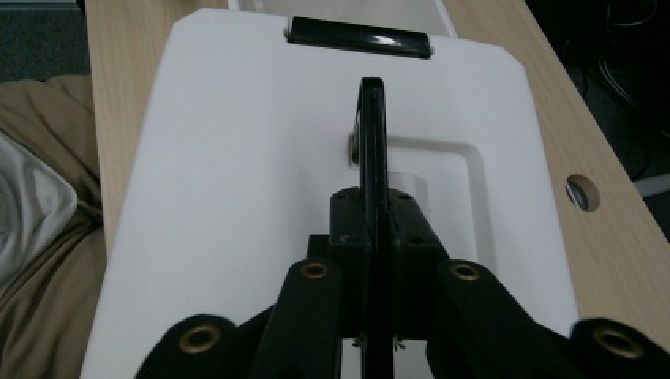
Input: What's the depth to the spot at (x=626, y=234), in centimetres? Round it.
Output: ~41 cm.
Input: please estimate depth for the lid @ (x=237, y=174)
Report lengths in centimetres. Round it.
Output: ~12 cm.
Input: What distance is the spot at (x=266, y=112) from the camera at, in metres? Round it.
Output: ~0.14 m.
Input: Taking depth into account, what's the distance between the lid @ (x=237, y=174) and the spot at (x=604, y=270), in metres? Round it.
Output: ~0.44 m.
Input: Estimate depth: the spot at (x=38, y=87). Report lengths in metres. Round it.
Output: ~0.41 m.
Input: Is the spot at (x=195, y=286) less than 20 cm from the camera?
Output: Yep.
